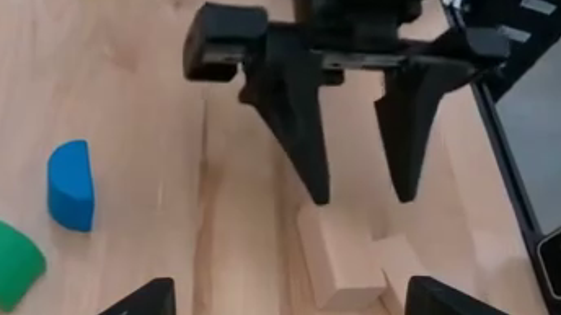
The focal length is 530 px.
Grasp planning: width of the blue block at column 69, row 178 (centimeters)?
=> 2.0
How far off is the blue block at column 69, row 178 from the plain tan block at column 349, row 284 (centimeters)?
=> 14.9
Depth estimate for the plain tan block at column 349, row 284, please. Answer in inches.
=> 10.7
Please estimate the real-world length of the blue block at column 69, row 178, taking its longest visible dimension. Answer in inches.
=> 1.7
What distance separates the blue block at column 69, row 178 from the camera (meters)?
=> 0.254
